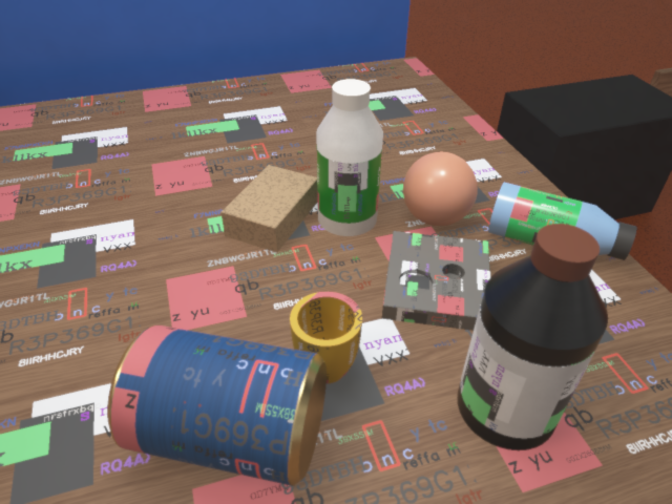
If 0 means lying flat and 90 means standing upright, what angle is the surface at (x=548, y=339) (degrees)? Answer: 55
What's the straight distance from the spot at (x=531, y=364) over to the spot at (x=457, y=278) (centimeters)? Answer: 16.9
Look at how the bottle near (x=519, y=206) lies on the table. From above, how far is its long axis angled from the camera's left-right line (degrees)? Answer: 26
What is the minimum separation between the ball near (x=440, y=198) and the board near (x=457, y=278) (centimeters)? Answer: 1.5
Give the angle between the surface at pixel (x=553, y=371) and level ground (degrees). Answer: 90
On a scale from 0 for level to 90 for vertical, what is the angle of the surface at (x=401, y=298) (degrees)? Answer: 0
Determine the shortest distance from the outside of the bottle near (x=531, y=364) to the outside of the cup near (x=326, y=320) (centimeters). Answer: 6.9
